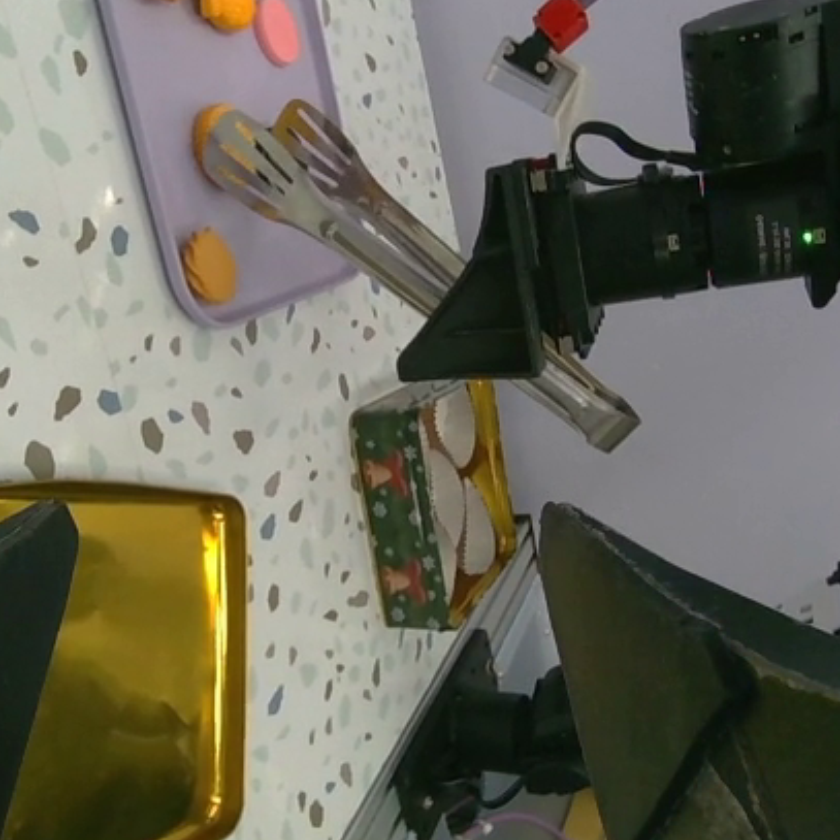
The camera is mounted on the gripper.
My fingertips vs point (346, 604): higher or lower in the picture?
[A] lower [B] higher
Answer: B
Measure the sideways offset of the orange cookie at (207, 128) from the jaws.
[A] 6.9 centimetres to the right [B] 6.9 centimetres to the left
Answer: B
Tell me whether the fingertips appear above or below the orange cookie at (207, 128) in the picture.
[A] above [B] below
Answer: B
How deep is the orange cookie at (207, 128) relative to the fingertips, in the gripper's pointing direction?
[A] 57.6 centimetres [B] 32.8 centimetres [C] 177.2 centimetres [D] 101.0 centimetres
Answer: B
